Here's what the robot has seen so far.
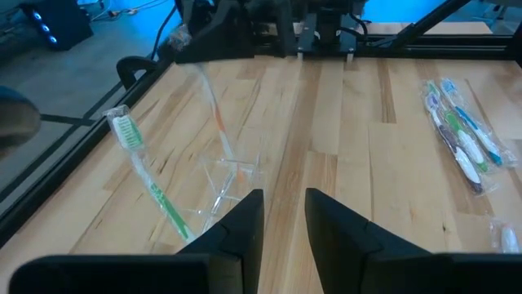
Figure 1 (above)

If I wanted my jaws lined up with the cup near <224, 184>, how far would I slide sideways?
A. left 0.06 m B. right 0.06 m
A. left 0.06 m
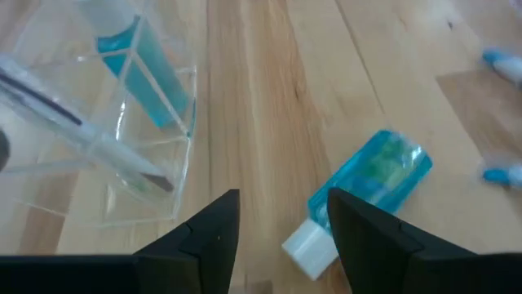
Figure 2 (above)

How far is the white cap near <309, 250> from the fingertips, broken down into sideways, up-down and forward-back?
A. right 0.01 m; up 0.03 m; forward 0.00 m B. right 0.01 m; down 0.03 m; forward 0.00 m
B. right 0.01 m; down 0.03 m; forward 0.00 m
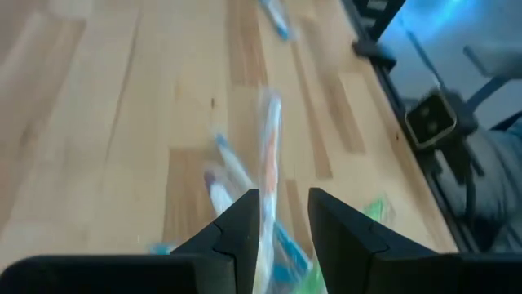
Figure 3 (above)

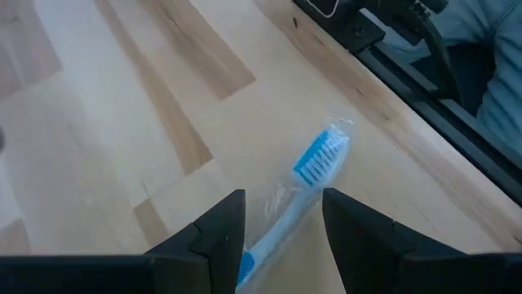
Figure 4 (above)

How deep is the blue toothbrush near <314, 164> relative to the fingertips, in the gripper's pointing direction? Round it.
0.01 m
